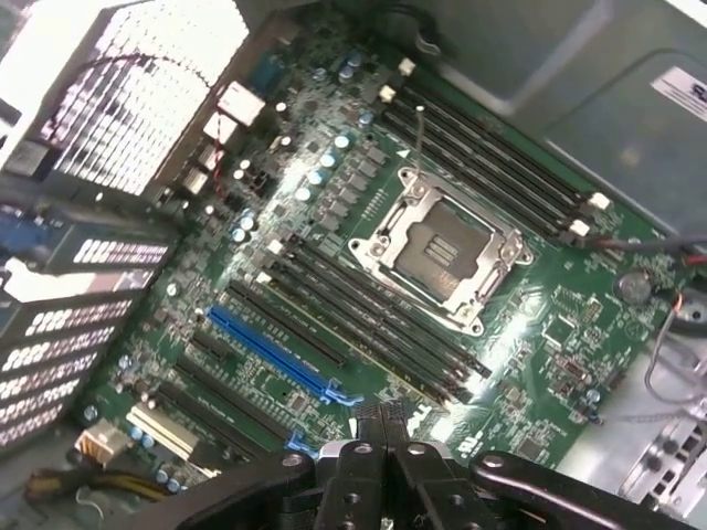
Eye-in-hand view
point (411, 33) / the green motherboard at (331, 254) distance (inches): 5.6
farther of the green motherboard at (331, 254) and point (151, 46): green motherboard at (331, 254)
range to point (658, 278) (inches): 11.0
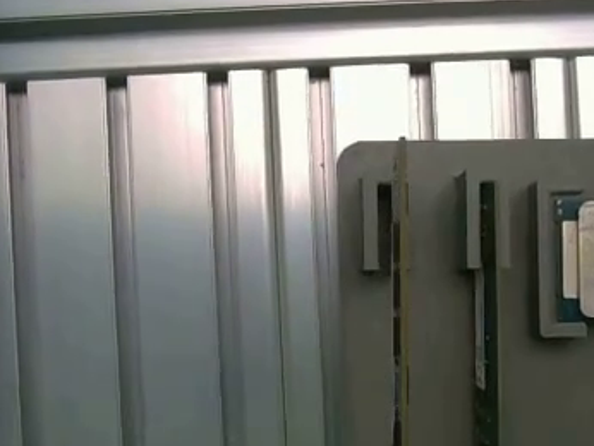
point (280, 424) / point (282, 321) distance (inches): 1.6
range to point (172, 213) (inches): 10.7
